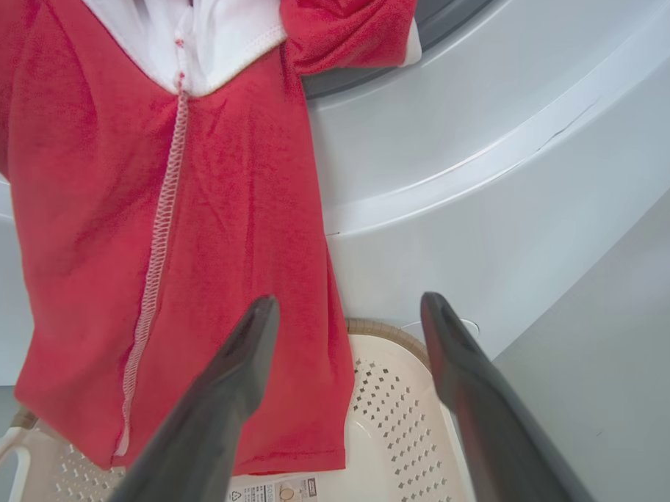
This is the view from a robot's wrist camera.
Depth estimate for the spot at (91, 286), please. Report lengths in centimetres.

It's roughly 16.7 centimetres from the lens.

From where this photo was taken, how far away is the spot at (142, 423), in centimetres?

Estimated at 23.1 centimetres.

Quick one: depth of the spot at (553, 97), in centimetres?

17.2 centimetres, roughly.

